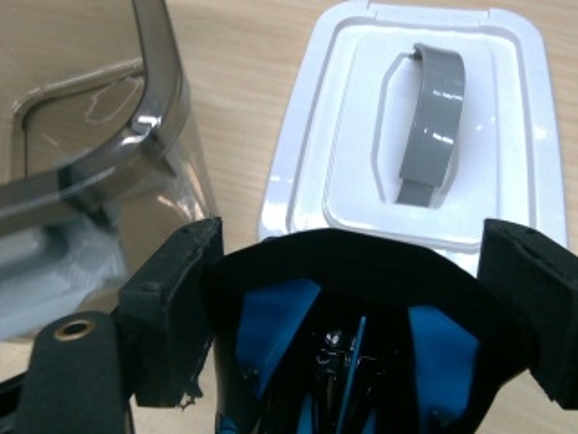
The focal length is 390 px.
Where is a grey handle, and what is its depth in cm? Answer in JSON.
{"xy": [430, 127], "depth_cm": 21.4}
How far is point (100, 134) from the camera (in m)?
0.274
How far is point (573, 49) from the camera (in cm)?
28.6
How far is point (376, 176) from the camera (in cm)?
23.9
